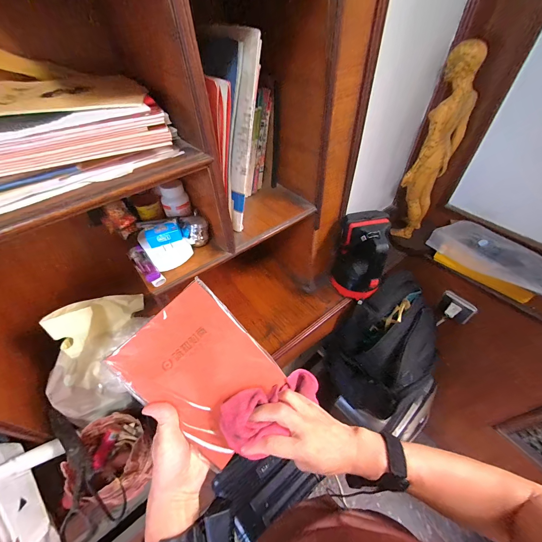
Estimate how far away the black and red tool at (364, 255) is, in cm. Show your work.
Opposite edges: (372, 210), (352, 299)
Physical span parallel to the image plane ≈ 23.1 cm
Span in the image = sqrt((372 - 352)^2 + (299 - 210)^2) = 91 px
Focal length ≈ 260 px
Depth = focal length * physical span / span in the image = 260 * 23.1 / 91 = 66.0 cm
